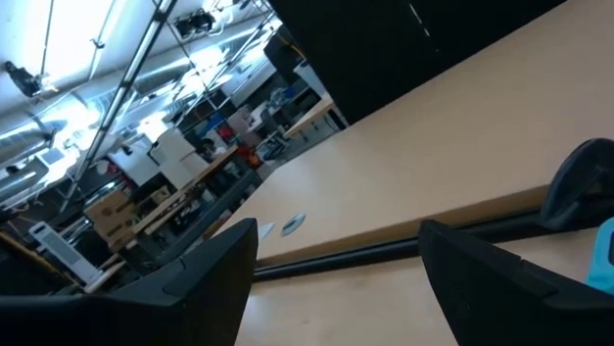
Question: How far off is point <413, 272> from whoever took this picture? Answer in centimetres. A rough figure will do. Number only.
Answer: 37

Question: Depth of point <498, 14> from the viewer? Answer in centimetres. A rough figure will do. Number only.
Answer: 101

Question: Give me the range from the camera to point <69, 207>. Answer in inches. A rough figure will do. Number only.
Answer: 170

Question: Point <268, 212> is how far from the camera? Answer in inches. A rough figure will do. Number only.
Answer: 40

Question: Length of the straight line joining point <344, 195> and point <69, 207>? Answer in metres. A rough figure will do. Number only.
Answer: 4.93

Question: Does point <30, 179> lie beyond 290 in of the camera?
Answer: No.

